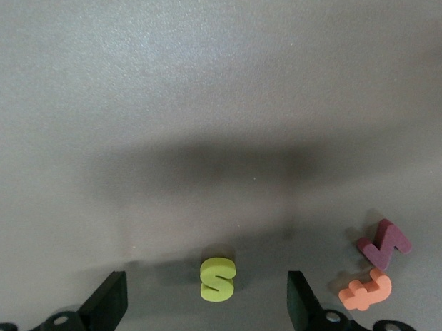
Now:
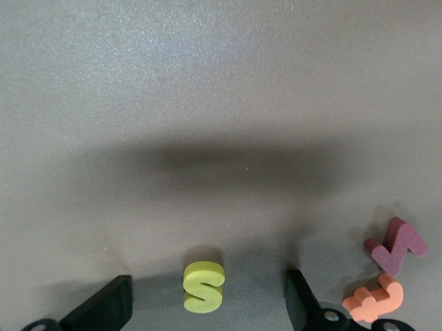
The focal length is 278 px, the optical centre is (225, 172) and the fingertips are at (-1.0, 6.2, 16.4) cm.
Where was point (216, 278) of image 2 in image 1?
[228, 272]
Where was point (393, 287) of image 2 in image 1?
[383, 280]
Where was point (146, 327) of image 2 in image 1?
[168, 310]
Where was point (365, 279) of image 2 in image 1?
[358, 273]
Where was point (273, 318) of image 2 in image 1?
[277, 308]
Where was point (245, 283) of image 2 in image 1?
[253, 276]
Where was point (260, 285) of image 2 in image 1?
[266, 278]
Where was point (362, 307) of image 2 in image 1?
[355, 297]
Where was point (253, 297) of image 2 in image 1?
[260, 289]
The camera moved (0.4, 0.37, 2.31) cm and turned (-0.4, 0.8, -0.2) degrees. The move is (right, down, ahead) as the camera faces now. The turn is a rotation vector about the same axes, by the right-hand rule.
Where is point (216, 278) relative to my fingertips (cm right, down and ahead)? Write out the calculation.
Same point in image 1: (228, 272)
Lens distortion: small
With the camera's turn undone = (228, 272) rotated by (0.4, -0.8, 0.2) degrees = (224, 270)
Parallax in x = 224 - 216 = 8 px, too small to triangulate
Depth: about 13.7 cm
Right of the camera = (x - centre x) * depth / focal length = (216 - 225) * 13.7 / 278 = -0.4 cm
Down from the camera = (y - centre y) * depth / focal length = (278 - 172) * 13.7 / 278 = 5.2 cm
Offset = (right, down, depth) - fingertips = (-0.4, 5.2, 13.7) - (-1.0, 6.2, 16.4) = (0.6, -1.0, -2.7) cm
Between the fingers? maybe
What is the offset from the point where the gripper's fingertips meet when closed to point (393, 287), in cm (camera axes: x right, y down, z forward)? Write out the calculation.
Same point in image 1: (383, 280)
Lens distortion: small
With the camera's turn undone = (383, 280) rotated by (0.4, -0.8, 0.2) degrees = (377, 277)
Parallax in x = 377 - 393 = -16 px
Pixels from centre = 377 - 225 = 152 px
Depth = (focal length * move right - pixels from centre * move ahead) / parallax = (278 * 0.4 - 152 * 2.31) / (-16) = (111.2 - 351.12) / (-16) = -239.92 / (-16) = 15.0 cm
Right of the camera: about 9.2 cm
Down from the camera: about 6.3 cm
Offset = (right, down, depth) - fingertips = (9.2, 6.3, 15.0) - (-1.0, 6.2, 16.4) = (10.2, 0.1, -1.4) cm
Between the fingers? no
